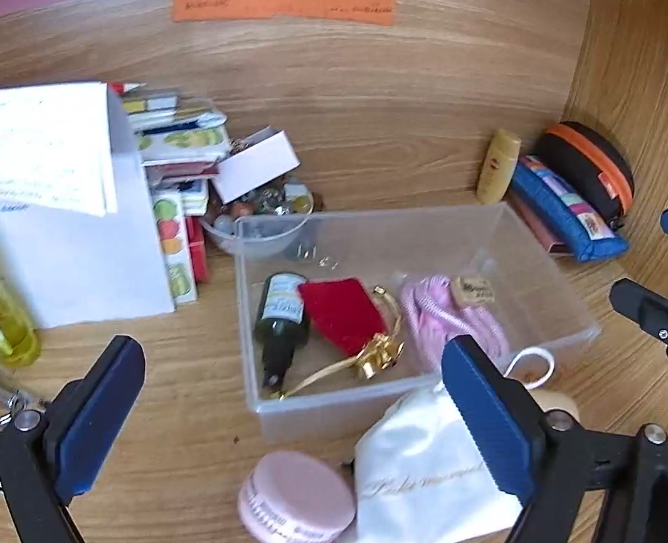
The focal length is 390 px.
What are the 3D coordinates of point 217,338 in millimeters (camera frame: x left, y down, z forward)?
(93, 56, 299)

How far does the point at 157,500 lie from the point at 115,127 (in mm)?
231

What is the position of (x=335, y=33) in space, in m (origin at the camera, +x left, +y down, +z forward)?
(-0.007, -0.222, 0.313)

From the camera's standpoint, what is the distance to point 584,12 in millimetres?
360

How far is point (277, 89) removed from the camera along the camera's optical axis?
1.098 ft

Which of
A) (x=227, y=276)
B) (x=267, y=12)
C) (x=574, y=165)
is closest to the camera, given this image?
(x=267, y=12)

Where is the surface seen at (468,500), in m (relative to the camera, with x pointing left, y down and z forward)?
(-0.076, 0.127, 0.177)

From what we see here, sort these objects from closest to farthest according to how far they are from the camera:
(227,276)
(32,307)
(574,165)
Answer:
1. (32,307)
2. (227,276)
3. (574,165)

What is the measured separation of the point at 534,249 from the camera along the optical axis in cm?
31.1

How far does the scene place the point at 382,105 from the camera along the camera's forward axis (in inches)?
15.13

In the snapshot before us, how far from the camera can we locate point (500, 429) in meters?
0.076

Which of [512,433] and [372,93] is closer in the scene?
[512,433]

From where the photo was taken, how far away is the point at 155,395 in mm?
253

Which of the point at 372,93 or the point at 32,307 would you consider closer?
the point at 32,307

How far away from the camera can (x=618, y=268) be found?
431 mm

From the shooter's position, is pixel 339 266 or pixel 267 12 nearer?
pixel 267 12

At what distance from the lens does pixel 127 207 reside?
0.229m

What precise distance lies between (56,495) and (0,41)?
363 millimetres

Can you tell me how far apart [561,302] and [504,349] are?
0.063 m

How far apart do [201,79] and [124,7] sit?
100mm

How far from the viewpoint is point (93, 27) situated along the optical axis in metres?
0.227

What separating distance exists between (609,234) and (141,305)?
524 millimetres

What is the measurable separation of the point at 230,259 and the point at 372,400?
0.216 m
